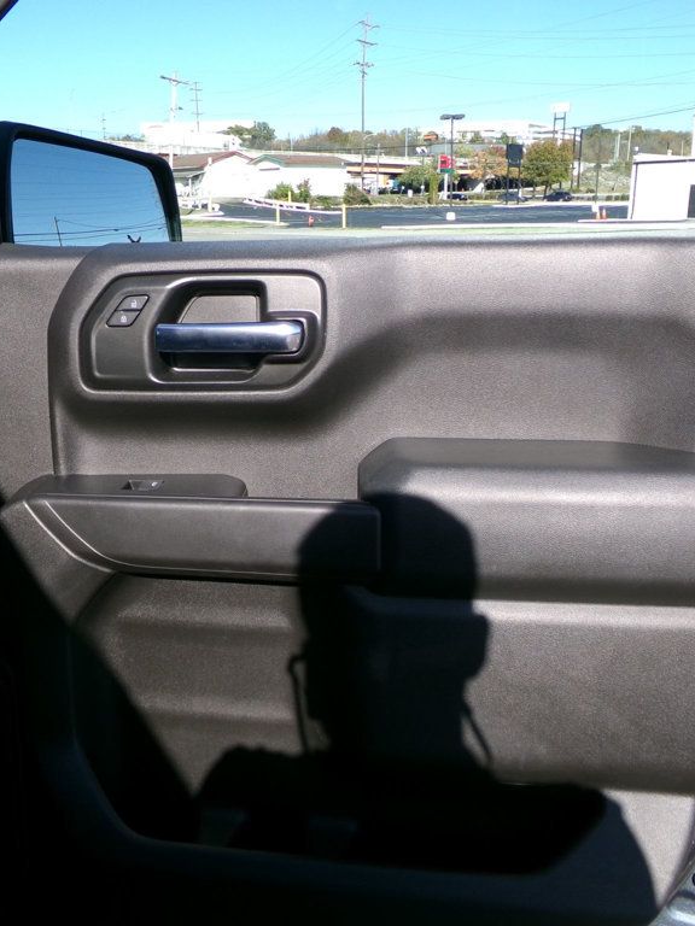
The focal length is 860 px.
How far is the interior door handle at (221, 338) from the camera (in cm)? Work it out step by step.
Endpoints: (154, 337), (305, 337)
Actual span ≈ 14.2 cm
Span in pixels = 305 − 154 = 151 px
Depth = focal length × actual span ÷ span in pixels = 860 × 14.2 ÷ 151 = 80.9 cm
